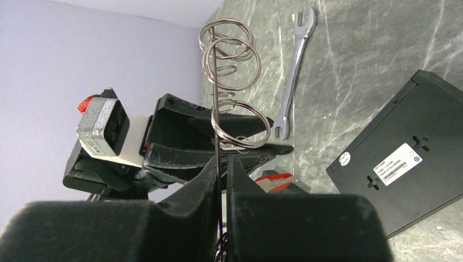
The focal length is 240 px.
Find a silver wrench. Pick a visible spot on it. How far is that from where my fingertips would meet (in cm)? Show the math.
Where the fingertips would meet: at (226, 159), depth ≈ 14.9 cm
Silver wrench: at (304, 29), depth ≈ 37.5 cm
Ahead = object depth - fingertip depth = 37.5 - 14.9 = 22.6 cm
Right of the fingertips ≈ 11.5 cm
Down from the fingertips ≈ -17.8 cm
Total distance = √(ahead² + right² + down²) = √(22.6² + 11.5² + (-17.8)²) = 31.0 cm
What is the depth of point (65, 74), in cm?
69.5
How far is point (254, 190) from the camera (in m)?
0.085
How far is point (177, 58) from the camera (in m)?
0.845
